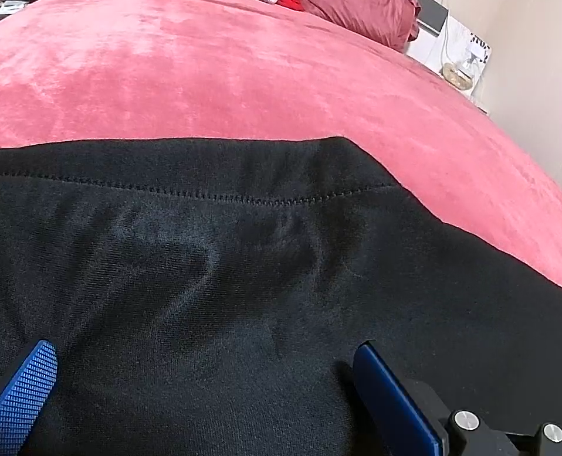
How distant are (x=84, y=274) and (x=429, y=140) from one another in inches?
17.45

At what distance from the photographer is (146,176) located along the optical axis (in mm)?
150

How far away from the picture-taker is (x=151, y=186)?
0.484 feet

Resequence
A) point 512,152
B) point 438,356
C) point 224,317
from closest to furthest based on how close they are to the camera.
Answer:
point 224,317, point 438,356, point 512,152

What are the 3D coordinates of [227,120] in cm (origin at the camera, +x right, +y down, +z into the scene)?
(-3.6, -7.8, 25.1)

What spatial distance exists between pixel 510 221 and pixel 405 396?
37.1 centimetres

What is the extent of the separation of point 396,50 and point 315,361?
198.2 centimetres

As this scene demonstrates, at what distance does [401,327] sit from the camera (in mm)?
152

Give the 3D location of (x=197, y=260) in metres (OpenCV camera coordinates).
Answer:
(-0.031, 0.012, 0.131)

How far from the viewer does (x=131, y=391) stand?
0.307 feet

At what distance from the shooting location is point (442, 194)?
0.317m

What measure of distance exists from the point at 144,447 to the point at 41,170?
0.119 m

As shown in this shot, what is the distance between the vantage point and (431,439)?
68mm

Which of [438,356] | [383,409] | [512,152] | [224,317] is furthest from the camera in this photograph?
[512,152]

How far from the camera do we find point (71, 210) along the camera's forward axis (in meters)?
0.122

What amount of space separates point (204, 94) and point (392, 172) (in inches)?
6.63

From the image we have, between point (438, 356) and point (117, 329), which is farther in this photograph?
point (438, 356)

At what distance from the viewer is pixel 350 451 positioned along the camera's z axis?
0.102m

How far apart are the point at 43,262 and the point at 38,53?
0.267m

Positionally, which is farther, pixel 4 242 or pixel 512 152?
pixel 512 152

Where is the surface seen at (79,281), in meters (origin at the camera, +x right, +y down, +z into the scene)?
(-0.068, 0.018, 0.108)

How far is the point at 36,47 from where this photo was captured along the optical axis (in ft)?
0.861

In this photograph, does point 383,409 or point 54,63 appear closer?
point 383,409
